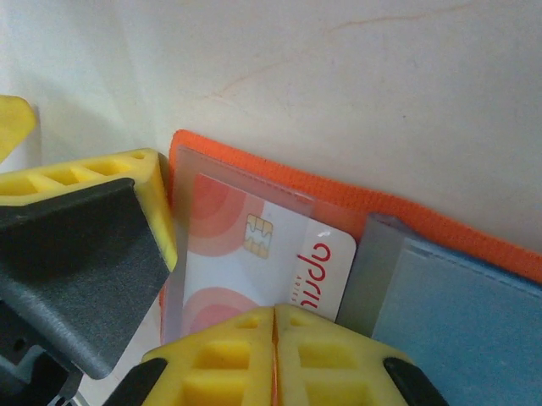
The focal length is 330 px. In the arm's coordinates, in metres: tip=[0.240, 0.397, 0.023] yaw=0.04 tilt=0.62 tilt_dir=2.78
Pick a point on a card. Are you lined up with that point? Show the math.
Card: at (258, 253)
Going straight down, the gripper lands at: (288, 309)
Offset right in the picture: about -0.010 m
Offset up in the picture: about 0.015 m
Picture right, in the arm's axes = (cos(yaw), sin(yaw)) = (cos(0.04), sin(0.04)) = (0.999, 0.040)
Picture up, in the arm's axes = (-sin(yaw), cos(yaw)) = (-0.040, 0.999)
Move = offset right * picture right + offset up * picture up = -0.010 * (0.999, 0.040) + 0.015 * (-0.040, 0.999) = (-0.011, 0.015) m
Target = tip + move = (0.240, 0.397) + (-0.011, 0.015) = (0.229, 0.412) m
Length of the move = sqrt((-0.011)^2 + 0.015^2) = 0.019 m
Lined up (within 0.02 m)? 0.019 < 0.02, so yes
